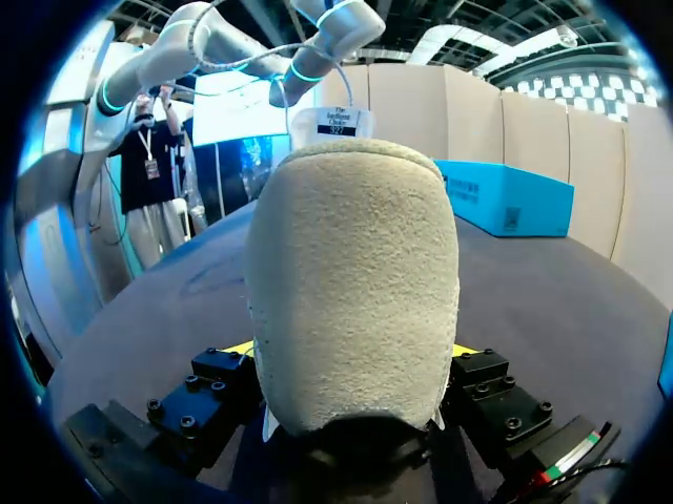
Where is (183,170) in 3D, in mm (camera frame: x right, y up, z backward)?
(-1836, 965, -1770)

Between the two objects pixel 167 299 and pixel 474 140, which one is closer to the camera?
pixel 167 299

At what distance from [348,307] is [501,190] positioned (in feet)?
1.380

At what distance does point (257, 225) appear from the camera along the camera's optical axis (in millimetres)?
60

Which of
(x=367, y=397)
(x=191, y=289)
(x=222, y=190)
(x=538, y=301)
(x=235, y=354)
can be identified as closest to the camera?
(x=367, y=397)

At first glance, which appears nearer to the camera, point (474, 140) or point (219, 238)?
point (219, 238)

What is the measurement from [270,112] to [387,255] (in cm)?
192.0

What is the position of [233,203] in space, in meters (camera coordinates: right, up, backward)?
(-1.142, 0.541, -1.899)

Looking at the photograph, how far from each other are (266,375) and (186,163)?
265.1 cm

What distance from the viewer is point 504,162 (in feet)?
5.642

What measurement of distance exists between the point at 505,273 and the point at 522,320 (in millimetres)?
99

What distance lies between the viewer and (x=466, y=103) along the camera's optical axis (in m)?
1.388

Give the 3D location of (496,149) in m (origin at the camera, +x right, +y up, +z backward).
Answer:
(1.442, 1.080, -1.647)

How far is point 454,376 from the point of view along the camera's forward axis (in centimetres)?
7.4

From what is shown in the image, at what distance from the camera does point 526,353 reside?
120mm

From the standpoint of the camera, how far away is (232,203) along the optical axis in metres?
1.895

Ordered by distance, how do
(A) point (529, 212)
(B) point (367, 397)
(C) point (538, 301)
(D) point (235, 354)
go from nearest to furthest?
(B) point (367, 397) < (D) point (235, 354) < (C) point (538, 301) < (A) point (529, 212)

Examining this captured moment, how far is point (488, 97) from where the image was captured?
4.580 feet

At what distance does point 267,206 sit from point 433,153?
6.296ft

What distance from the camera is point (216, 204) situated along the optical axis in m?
1.813

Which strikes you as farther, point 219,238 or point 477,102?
point 477,102

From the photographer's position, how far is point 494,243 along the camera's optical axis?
336mm

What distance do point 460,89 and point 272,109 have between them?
62.88 inches
